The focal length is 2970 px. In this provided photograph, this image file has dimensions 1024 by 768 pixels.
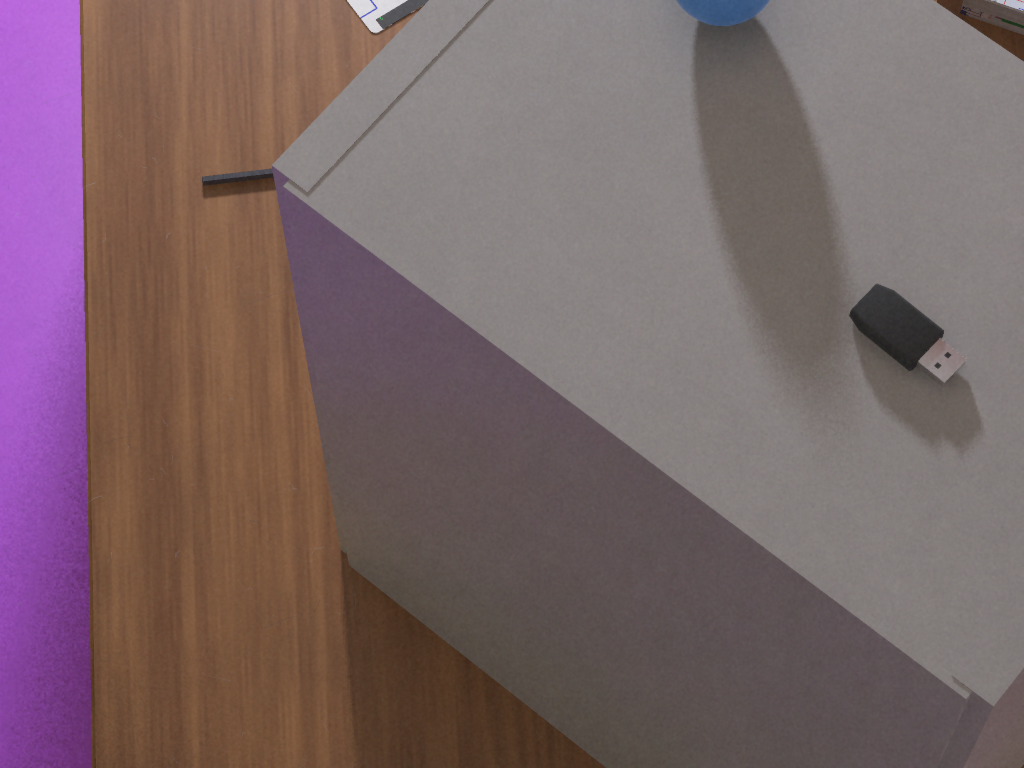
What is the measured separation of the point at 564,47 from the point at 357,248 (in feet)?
0.348

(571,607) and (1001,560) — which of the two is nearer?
(1001,560)

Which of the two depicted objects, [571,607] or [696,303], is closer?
[696,303]

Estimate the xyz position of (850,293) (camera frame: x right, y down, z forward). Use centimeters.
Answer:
(11.7, -3.1, 102.8)

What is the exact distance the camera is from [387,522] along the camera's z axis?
1303mm

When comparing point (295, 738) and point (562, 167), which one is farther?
point (295, 738)

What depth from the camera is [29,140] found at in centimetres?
243.2

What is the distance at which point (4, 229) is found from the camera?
240.0 centimetres

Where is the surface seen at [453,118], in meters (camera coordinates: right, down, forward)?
(-0.021, -0.094, 1.056)

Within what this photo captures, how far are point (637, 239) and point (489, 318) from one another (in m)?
0.060

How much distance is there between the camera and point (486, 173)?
1.047m

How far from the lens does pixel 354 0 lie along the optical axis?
1.532 m

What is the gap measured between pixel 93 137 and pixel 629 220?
1.746ft

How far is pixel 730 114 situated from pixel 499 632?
0.342m

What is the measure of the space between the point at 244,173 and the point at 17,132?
0.989 m

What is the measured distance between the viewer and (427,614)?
138.1 centimetres

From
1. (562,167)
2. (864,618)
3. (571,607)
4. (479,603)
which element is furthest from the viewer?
(479,603)

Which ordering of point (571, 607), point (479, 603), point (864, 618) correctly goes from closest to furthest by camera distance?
point (864, 618)
point (571, 607)
point (479, 603)

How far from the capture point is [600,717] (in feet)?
4.297

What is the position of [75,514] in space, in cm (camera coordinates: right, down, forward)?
(-33.8, 10.1, 230.4)

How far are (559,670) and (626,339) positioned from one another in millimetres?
308

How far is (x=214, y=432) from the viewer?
4.723ft

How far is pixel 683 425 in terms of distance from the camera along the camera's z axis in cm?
100.9
